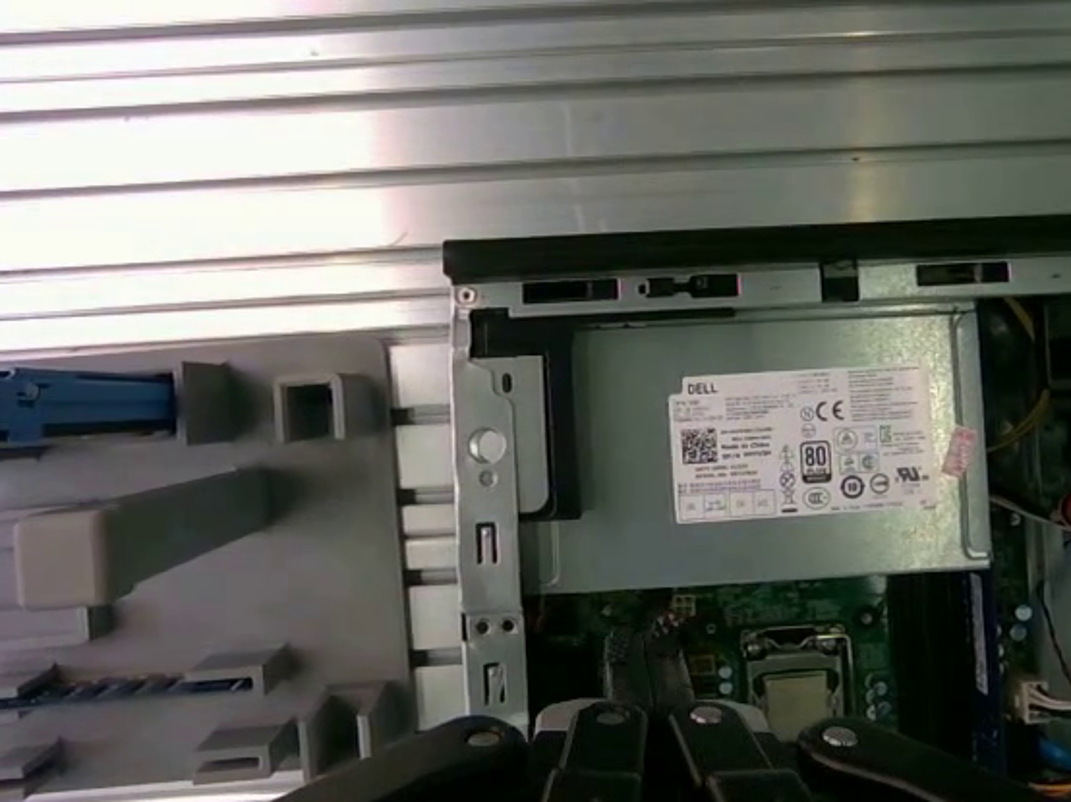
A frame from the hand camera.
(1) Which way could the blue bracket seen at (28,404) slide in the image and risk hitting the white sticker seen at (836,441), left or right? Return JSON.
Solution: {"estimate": "right"}
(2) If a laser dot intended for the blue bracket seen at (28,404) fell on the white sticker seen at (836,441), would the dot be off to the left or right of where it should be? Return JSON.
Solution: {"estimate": "right"}
